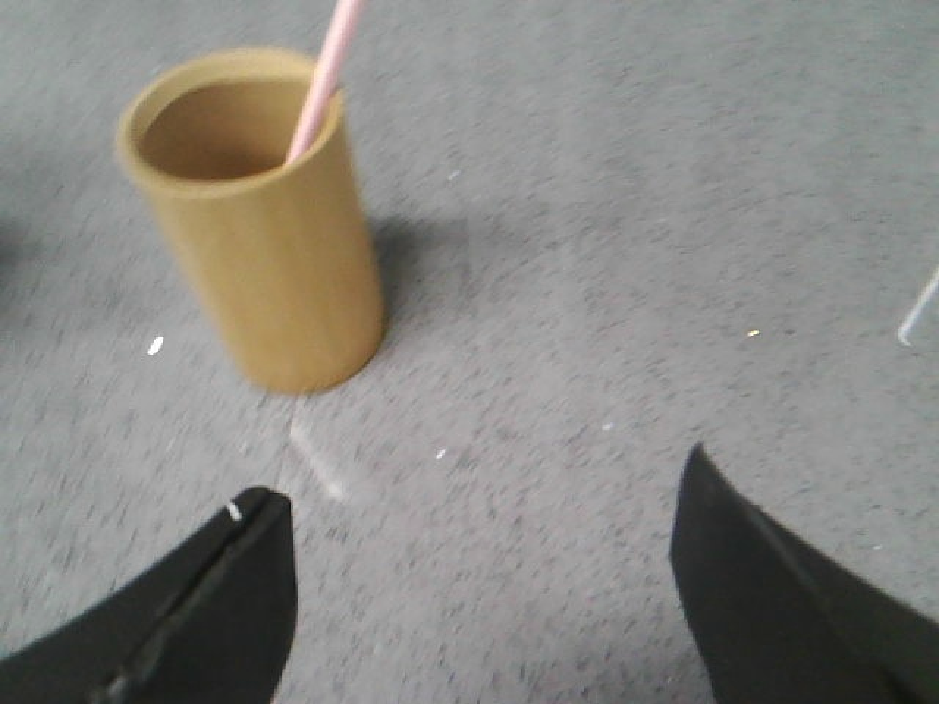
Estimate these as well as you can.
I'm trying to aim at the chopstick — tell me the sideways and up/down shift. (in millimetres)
left 54 mm, then up 64 mm

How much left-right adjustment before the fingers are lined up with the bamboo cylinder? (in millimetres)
left 76 mm

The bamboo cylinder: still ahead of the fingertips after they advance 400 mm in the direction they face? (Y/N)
N

